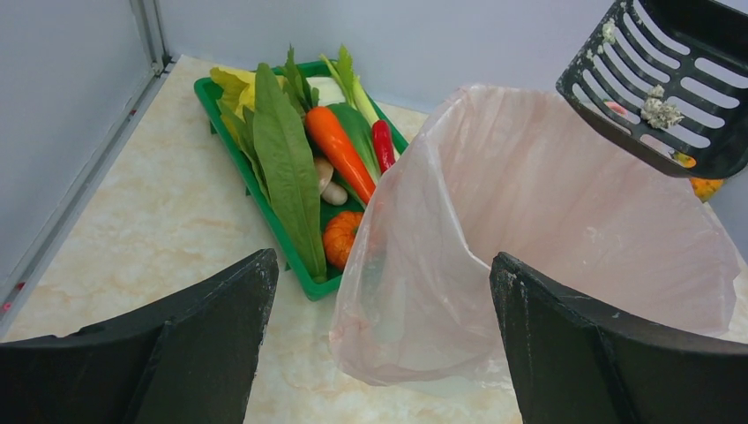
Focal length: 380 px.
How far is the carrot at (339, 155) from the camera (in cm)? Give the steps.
Physical span ~ 3.7 cm
Opposite edges: (329, 161), (354, 147)
Apparent span = sqrt((354 - 329)**2 + (161 - 147)**2) = 29 px
Distance from the camera = focal length * physical span / apparent span = 380 * 3.7 / 29 = 48.5 cm
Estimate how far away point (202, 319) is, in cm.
8.9
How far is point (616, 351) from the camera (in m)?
0.07
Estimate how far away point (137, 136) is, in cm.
53.4
